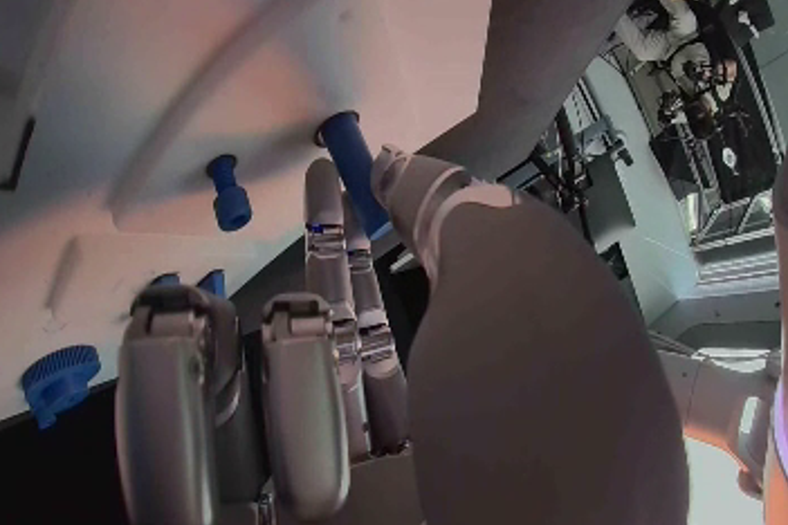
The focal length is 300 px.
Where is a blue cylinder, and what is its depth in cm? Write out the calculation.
Location: (232, 209)
Opposite edges: (219, 155), (237, 229)
Size in the image = sqrt((237 - 219)^2 + (229 - 155)^2) = 76 px
Real size ≈ 2.5 cm
Depth = focal length * real size / size in the image = 300 * 2.5 / 76 = 9.9 cm
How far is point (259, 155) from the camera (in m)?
0.114
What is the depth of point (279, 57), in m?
0.080
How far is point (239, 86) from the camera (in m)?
0.078
